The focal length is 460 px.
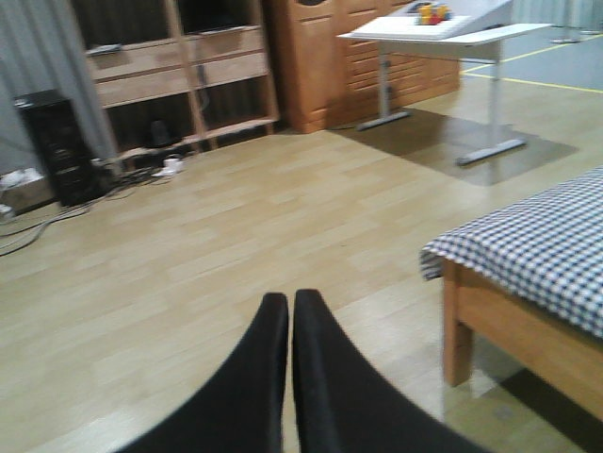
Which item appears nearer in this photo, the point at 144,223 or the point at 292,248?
the point at 292,248

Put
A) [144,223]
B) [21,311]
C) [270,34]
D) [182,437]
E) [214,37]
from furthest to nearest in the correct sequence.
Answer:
1. [270,34]
2. [214,37]
3. [144,223]
4. [21,311]
5. [182,437]

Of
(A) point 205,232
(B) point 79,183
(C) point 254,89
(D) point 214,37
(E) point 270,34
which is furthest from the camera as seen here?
(C) point 254,89

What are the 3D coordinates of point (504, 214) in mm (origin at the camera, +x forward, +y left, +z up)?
(1065, -484, -16)

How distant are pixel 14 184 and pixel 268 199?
1.468 meters

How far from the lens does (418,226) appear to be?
6.630ft

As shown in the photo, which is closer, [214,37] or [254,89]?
[214,37]

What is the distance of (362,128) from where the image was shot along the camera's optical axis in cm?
334.2

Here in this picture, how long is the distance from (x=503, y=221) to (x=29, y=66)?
3.038 meters

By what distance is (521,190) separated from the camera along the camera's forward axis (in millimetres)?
2206

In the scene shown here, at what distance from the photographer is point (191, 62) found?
3.043 metres

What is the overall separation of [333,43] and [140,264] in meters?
2.110

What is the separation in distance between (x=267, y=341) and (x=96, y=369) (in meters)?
1.565

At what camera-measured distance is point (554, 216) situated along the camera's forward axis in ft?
3.308

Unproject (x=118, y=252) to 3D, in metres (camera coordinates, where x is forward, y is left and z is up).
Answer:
(2.135, 0.784, -0.204)

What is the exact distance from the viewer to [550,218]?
1.002m

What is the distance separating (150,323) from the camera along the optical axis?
5.366ft

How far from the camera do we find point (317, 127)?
3455 mm

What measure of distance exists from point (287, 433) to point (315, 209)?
1.255 metres

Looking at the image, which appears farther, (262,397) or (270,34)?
(270,34)

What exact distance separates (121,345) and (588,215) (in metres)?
1.376

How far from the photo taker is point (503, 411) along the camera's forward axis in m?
1.151

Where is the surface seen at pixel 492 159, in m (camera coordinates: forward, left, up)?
(2.575, -1.104, 0.261)
